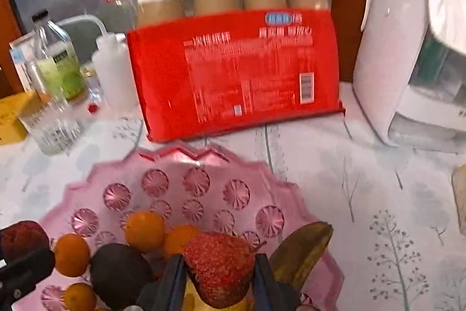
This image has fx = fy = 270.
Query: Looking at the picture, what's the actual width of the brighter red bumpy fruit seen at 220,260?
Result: Probably around 3 centimeters.
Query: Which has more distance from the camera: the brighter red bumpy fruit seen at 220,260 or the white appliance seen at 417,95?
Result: The white appliance.
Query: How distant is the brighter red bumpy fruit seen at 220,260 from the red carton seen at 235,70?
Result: About 26 centimeters apart.
